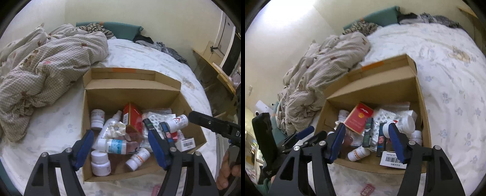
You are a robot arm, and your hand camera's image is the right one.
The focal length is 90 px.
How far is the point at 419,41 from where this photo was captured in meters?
0.367

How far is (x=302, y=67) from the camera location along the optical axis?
0.473 m

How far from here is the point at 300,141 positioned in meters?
0.400

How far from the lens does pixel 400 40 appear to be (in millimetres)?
458

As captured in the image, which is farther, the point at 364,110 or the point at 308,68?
the point at 308,68

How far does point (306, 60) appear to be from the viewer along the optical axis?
0.493 meters

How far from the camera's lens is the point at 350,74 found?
1.389 ft

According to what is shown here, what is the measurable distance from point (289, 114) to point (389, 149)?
1.525 feet

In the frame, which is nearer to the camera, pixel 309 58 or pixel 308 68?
pixel 308 68

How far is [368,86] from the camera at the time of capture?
22.7 centimetres

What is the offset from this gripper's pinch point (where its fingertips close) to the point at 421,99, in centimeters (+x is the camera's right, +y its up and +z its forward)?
(9.7, 3.8, 1.4)

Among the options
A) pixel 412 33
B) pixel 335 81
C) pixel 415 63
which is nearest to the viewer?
pixel 415 63

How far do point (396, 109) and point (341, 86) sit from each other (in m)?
0.258

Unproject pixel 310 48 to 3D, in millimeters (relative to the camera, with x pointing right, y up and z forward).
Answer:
(-895, 839, 1120)

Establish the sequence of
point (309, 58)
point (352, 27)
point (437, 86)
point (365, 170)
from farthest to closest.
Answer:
1. point (352, 27)
2. point (309, 58)
3. point (437, 86)
4. point (365, 170)

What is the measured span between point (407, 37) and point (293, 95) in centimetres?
74.1

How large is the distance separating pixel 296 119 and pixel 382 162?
43.9 centimetres

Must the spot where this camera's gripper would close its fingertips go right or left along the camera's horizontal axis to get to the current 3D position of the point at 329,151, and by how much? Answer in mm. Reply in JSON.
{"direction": "left", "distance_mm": 30}

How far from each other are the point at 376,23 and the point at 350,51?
0.725 m

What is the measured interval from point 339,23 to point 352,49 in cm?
122.7

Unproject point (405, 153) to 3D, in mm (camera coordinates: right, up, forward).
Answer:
(32, -43, 61)

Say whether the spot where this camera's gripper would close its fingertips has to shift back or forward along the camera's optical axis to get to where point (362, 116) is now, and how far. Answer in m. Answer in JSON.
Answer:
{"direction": "forward", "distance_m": 0.120}

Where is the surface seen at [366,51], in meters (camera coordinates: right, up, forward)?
(0.006, 0.303, 0.526)

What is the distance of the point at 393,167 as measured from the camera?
4.71 inches

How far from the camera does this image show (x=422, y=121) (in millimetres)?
163

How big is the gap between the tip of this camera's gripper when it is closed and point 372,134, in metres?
0.087

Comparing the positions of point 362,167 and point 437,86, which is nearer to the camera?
point 362,167
